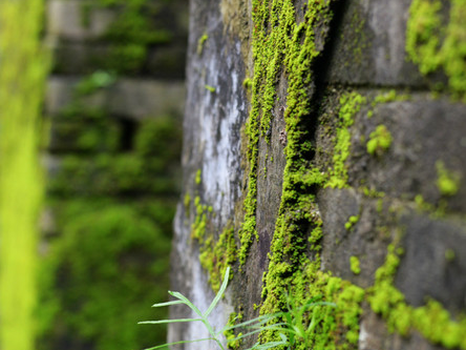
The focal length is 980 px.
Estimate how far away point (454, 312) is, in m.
0.602
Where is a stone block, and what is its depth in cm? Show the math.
Position in the image: (119, 98)
Endpoints: (46, 96), (184, 99)
Size in the image = sqrt((184 - 46)^2 + (99 - 96)^2) = 138 px
True size: about 19.4 cm
Distance from the camera = focal length * true size / size in the image = 980 * 19.4 / 138 = 137.8 cm
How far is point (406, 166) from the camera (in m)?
0.630
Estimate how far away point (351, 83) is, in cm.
66.9
